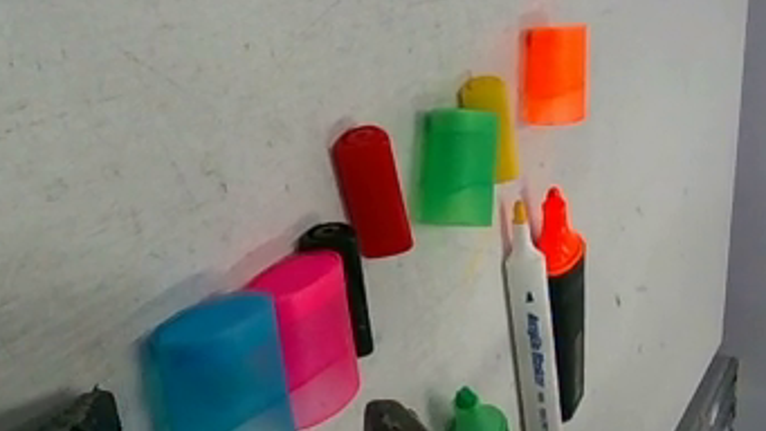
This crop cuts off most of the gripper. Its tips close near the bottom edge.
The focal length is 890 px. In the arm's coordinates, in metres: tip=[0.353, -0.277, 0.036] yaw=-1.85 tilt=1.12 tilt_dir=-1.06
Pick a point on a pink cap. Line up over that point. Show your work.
Pink cap: pixel (308, 281)
Going straight down, the gripper lands at: (167, 402)
Error right in the image ≈ 0.035 m
Error up in the image ≈ 0.018 m
Image right, in the arm's axes = (cos(yaw), sin(yaw)) = (cos(-1.85), sin(-1.85)) = (-0.276, -0.961)
Image up, in the arm's axes = (-sin(yaw), cos(yaw)) = (0.961, -0.276)
Move = error right × image right + error up × image up = 0.035 × (-0.276, -0.961) + 0.018 × (0.961, -0.276) = (0.008, -0.039) m
Goal = tip + move = (0.353, -0.277) + (0.008, -0.039) = (0.361, -0.316) m
Distance to move = √(0.008² + (-0.039)²) = 0.040 m
Lined up already (within 0.02 m)? 0.040 ≥ 0.02, so no
